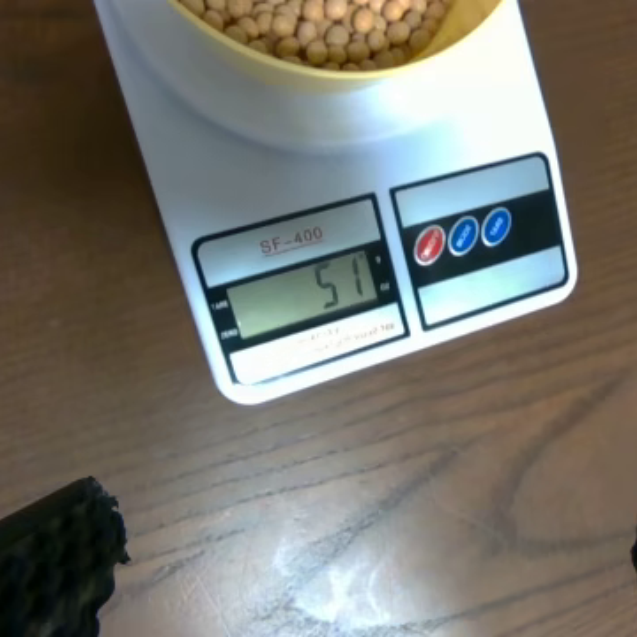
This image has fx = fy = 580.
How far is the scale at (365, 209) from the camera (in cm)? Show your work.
Physical span ≈ 15.0 cm
Edge pixels: (160, 207), (538, 89)
Span in the image = √((538 − 160)² + (207 − 89)²) = 396 px
Depth = focal length × physical span ÷ span in the image = 580 × 15.0 ÷ 396 = 22.0 cm
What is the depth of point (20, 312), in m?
0.20
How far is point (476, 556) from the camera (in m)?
0.25
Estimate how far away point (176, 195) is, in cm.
19.1
